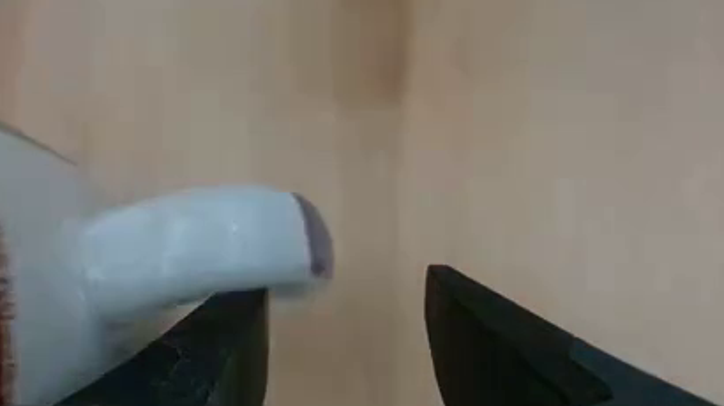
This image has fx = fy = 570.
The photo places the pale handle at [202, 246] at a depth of 0.076 m.
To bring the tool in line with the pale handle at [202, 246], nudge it left.
